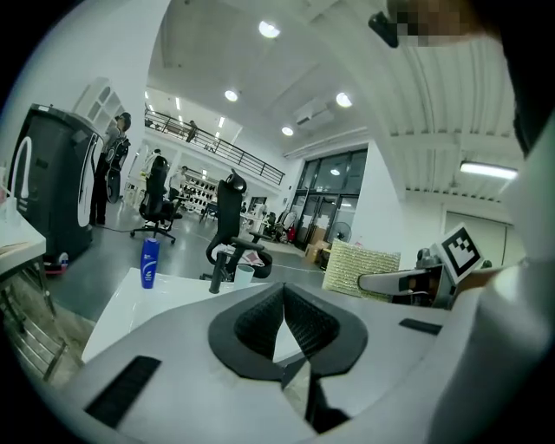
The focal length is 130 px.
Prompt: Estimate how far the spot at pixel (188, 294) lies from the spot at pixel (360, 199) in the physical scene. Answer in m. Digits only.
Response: 4.24

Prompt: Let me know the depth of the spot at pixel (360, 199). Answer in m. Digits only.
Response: 3.52

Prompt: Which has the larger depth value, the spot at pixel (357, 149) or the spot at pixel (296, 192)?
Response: spot at pixel (296, 192)

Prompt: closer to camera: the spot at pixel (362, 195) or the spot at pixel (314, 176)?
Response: spot at pixel (362, 195)

